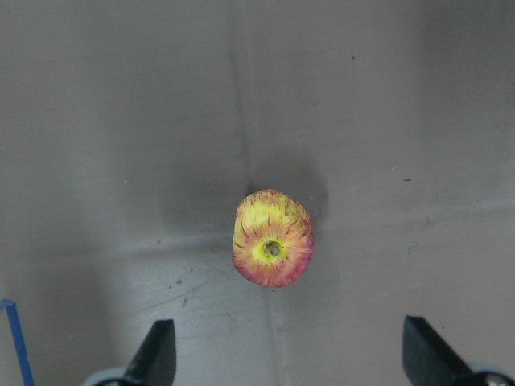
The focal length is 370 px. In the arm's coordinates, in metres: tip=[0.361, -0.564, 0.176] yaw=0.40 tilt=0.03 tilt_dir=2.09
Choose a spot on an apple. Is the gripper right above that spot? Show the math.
Apple: at (274, 232)
Spot straight below the gripper: (277, 261)
Offset right in the image: about -0.001 m
Offset up in the image: about 0.022 m
Image right, in the arm's axes = (cos(yaw), sin(yaw)) = (cos(0.40), sin(0.40)) = (0.921, 0.389)
Image up, in the arm's axes = (-sin(yaw), cos(yaw)) = (-0.389, 0.921)
Move = offset right * image right + offset up * image up = -0.001 * (0.921, 0.389) + 0.022 * (-0.389, 0.921) = (-0.009, 0.020) m
Target = tip + move = (0.361, -0.564) + (-0.009, 0.020) = (0.352, -0.544) m
Length of the move = sqrt((-0.009)^2 + 0.020^2) = 0.022 m
Lined up (within 0.02 m)? 0.022 >= 0.02, so no
